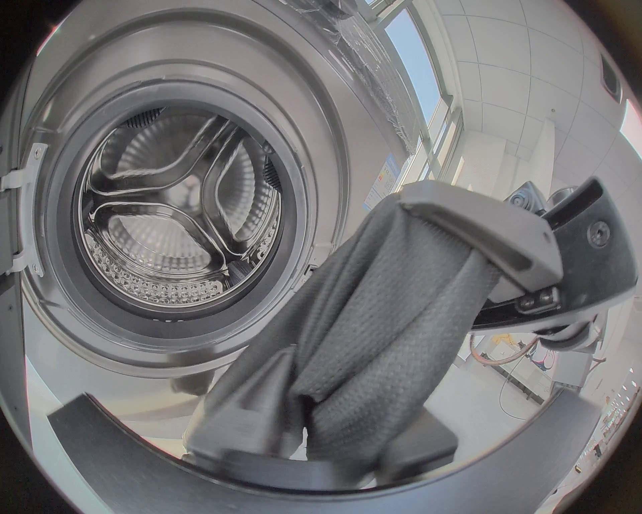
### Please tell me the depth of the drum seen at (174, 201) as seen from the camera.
About 12.6 in

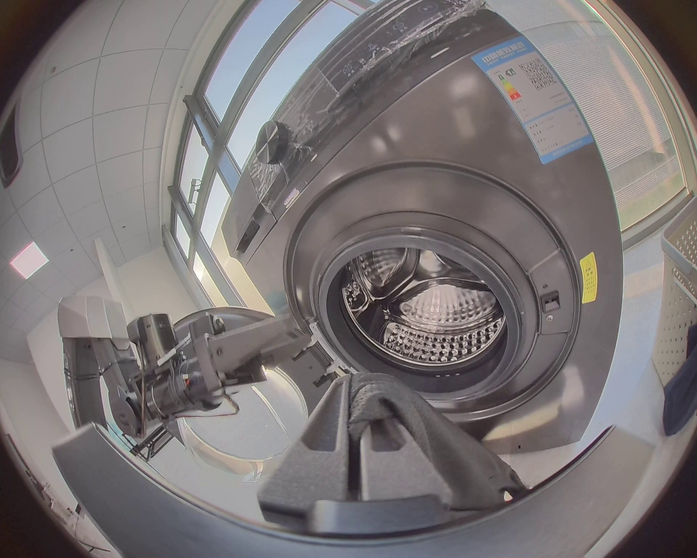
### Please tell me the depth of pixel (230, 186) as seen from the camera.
About 51.6 in

